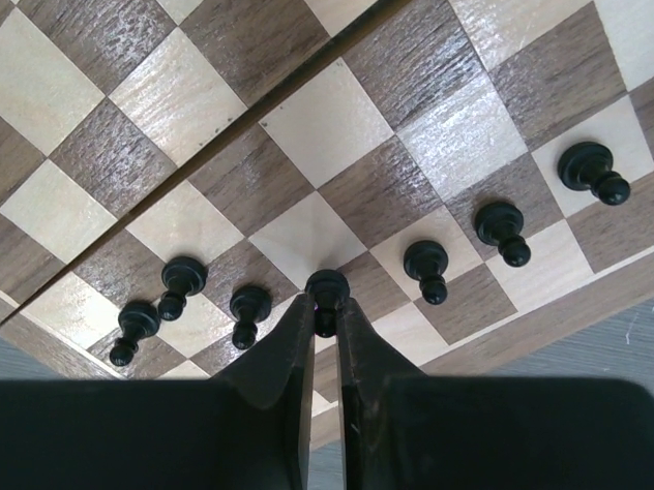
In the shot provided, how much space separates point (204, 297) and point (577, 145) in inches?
5.43

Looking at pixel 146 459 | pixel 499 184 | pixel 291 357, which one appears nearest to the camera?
pixel 146 459

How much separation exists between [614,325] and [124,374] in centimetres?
22.7

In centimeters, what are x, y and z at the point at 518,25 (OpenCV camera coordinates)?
(5.1, -5.9, 11.9)

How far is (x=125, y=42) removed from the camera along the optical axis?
123 mm

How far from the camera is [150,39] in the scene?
0.402 ft

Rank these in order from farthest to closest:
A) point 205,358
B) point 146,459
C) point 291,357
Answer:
point 205,358
point 291,357
point 146,459

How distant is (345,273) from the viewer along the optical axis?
0.539 feet

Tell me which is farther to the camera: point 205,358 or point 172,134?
point 205,358

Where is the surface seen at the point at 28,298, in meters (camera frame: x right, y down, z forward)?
(-0.115, 0.021, 0.172)

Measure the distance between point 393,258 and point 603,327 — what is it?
0.125m

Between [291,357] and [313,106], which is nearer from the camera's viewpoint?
[291,357]

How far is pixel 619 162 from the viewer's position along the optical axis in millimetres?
140

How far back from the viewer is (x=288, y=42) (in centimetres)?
12.2

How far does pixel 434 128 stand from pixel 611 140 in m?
0.055

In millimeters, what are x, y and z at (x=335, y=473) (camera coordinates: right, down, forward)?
(6, 145, 280)

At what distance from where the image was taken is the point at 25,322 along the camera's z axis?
178mm

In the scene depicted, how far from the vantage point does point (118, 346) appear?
0.518 feet

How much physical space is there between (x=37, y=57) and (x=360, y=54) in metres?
0.090

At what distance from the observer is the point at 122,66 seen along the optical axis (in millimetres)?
126

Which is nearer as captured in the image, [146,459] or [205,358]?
[146,459]

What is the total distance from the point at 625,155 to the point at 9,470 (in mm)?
164

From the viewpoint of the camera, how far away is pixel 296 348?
9.6 cm
